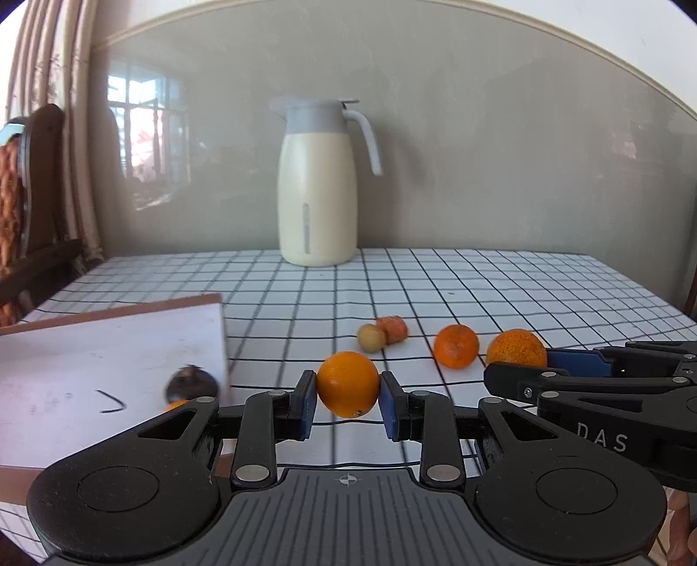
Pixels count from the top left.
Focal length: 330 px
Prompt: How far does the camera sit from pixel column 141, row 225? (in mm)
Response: Maybe 627 millimeters.

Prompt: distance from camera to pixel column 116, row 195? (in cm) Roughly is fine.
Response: Somewhere near 59 centimeters.

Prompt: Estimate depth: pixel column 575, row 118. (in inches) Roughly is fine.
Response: 21 inches.

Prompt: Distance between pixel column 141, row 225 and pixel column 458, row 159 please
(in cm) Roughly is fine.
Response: Looks like 71 centimeters.

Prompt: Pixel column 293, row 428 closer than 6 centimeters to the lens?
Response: no

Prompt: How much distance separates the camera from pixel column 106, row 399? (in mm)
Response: I'd estimate 222 millimeters.

